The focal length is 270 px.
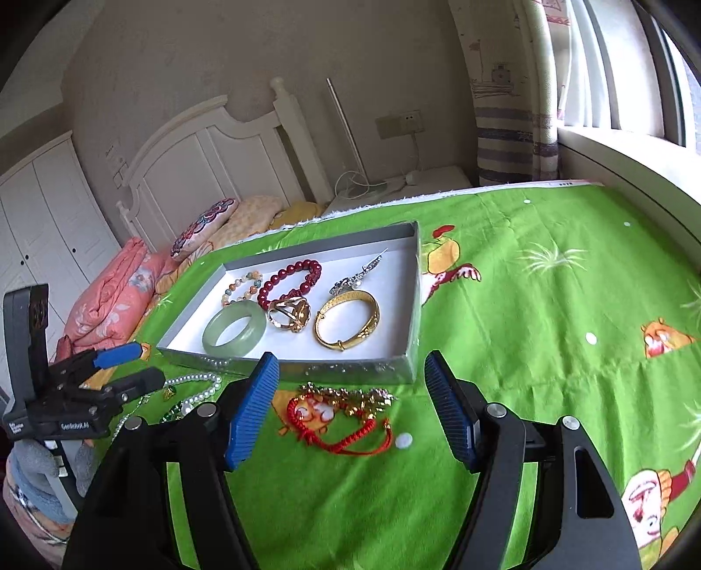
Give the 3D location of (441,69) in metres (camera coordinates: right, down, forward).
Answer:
(0.316, -0.781, 0.683)

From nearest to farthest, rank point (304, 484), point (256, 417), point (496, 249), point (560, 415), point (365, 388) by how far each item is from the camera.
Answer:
point (256, 417) < point (560, 415) < point (304, 484) < point (365, 388) < point (496, 249)

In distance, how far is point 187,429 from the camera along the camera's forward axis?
0.198ft

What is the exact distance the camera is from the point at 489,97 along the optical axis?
19.72 inches

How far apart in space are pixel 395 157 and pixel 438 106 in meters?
0.273

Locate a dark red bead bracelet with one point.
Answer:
(289, 279)

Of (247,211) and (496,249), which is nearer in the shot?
(496,249)

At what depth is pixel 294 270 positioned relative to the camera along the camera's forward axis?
33.1 cm

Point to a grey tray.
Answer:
(412,307)

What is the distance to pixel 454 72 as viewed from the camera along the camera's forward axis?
67.4 cm

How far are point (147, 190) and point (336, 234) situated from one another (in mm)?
1545

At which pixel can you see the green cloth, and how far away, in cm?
(548, 307), 16.5 cm

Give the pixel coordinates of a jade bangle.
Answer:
(235, 330)

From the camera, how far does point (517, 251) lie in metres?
0.225

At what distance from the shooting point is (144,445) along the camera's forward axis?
0.050 meters

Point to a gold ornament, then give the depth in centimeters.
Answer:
[289, 315], 24.6 centimeters

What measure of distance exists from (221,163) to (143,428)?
1296 millimetres

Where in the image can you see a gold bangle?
[347, 323]

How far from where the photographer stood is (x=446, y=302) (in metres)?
0.207

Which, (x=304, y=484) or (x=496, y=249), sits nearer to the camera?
(x=304, y=484)

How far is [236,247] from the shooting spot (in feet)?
1.652

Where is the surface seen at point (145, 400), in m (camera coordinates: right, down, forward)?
(-0.253, 0.134, 0.237)

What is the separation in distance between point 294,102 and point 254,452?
1.092 m
